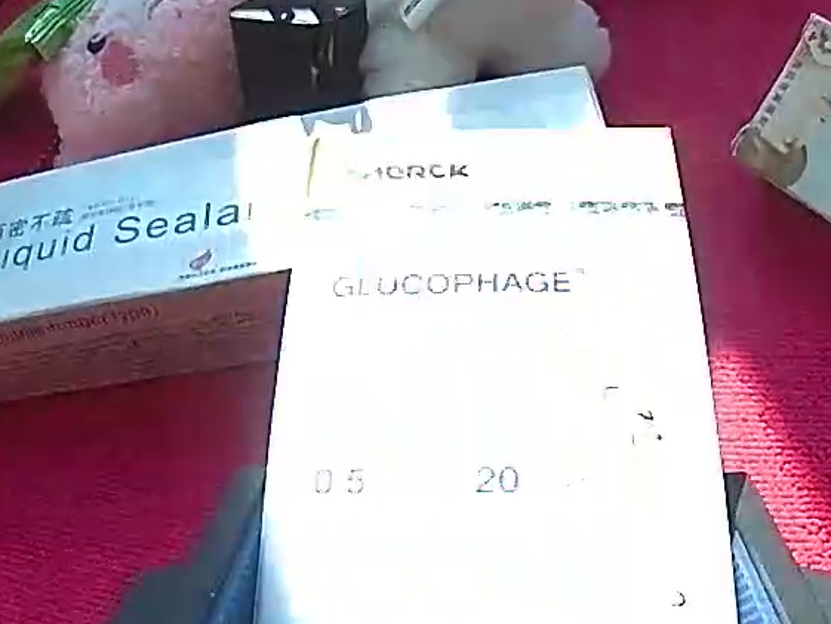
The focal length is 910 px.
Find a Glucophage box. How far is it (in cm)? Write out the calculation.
Pixel: (499, 494)
Edges: (260, 553), (731, 546)
Apparent size = sqrt((731 - 260)**2 + (553 - 546)**2) = 471 px
Actual size ~ 5.4 cm
Distance from the camera = focal length * actual size / apparent size = 910 * 5.4 / 471 = 10.4 cm
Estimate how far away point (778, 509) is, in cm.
15.4
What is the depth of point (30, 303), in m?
0.170
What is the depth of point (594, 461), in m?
0.105
